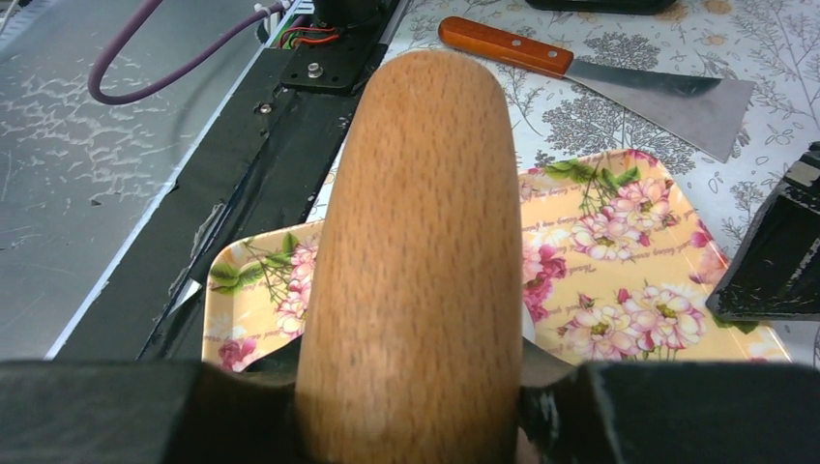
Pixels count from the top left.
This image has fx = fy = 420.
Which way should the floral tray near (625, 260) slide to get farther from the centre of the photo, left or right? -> right
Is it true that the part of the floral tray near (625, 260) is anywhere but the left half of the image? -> yes
